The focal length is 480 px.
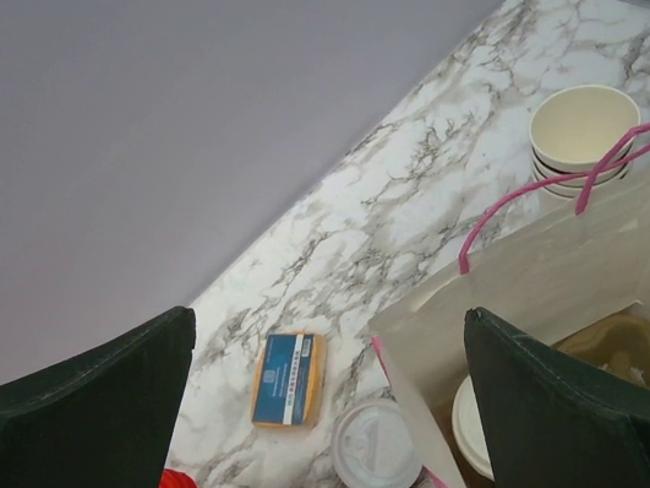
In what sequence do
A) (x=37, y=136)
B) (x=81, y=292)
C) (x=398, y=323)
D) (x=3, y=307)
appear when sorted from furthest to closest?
(x=81, y=292) > (x=3, y=307) > (x=37, y=136) > (x=398, y=323)

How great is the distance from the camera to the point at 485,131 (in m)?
0.639

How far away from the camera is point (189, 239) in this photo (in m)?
0.621

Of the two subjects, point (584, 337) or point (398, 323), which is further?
point (584, 337)

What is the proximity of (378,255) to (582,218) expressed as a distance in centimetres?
34.1

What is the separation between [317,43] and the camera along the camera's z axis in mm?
582

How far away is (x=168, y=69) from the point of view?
48.9cm

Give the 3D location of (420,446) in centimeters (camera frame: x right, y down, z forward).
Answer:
(4.8, 10.2, 23.5)

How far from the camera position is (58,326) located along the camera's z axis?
1.867 ft

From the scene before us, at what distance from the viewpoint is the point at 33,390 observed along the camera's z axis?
84mm

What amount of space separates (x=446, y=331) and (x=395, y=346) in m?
0.046

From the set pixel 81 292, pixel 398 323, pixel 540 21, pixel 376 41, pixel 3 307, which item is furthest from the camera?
pixel 540 21

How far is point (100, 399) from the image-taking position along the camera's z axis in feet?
0.309

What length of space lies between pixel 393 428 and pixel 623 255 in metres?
0.271

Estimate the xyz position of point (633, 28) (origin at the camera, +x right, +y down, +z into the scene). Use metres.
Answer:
(0.418, -0.291, 0.630)

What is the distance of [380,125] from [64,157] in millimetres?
421

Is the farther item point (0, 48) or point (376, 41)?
point (376, 41)

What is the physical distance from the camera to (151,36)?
46.2 cm

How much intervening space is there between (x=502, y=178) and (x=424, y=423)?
0.400m

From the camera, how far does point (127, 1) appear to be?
1.428 ft

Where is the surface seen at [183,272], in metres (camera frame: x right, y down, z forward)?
(-0.187, 0.038, 0.643)

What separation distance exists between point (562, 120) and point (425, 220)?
8.23 inches

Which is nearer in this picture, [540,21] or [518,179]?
[518,179]
